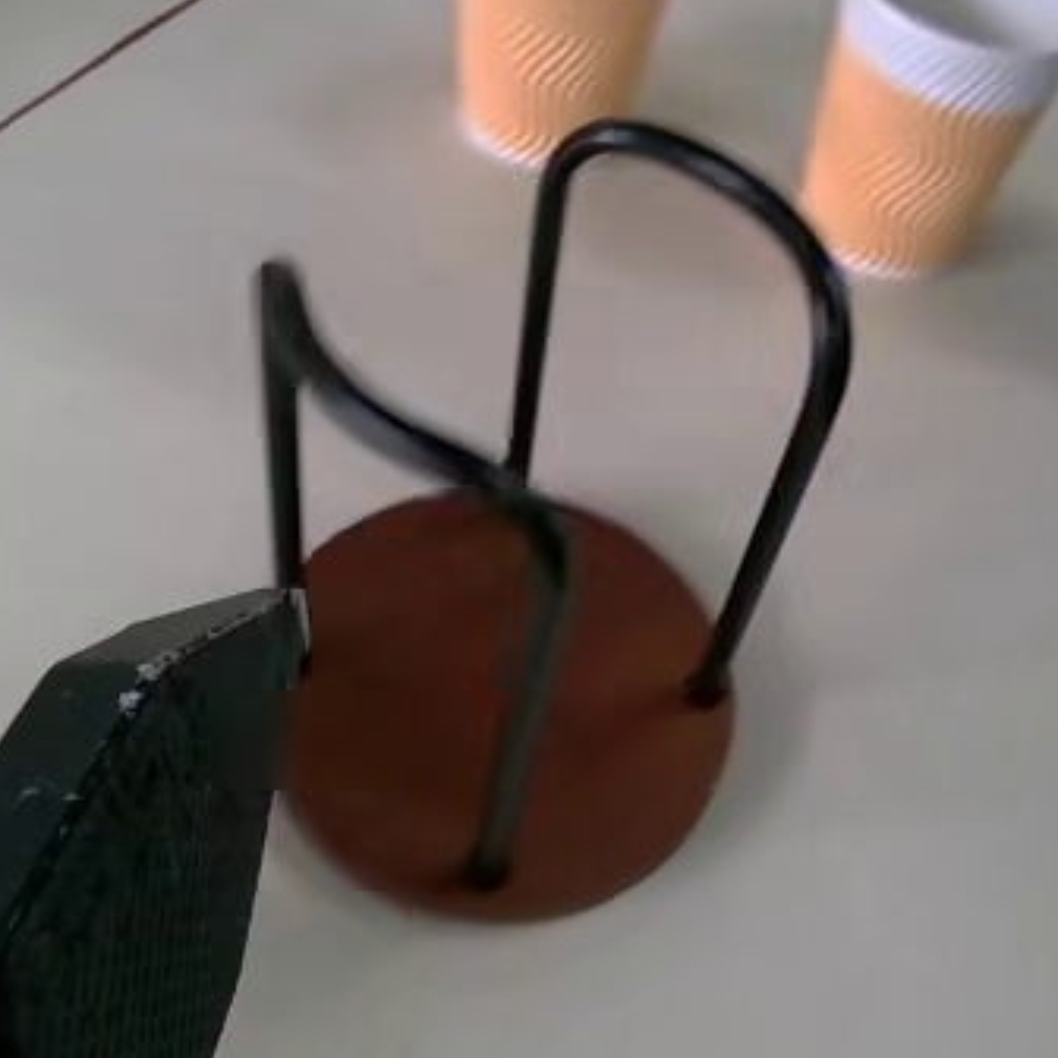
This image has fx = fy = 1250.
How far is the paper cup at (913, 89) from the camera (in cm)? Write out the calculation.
True size ~ 6.3 cm
Edge pixels: (836, 42), (1019, 153)
Size in pixels = sqrt((1019 - 836)**2 + (153 - 42)**2) = 214 px
Distance from the camera = focal length * true size / size in pixels = 1250 * 6.3 / 214 = 36.8 cm
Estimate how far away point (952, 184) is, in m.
0.36
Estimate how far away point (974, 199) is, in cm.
37.2
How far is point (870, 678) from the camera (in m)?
0.29
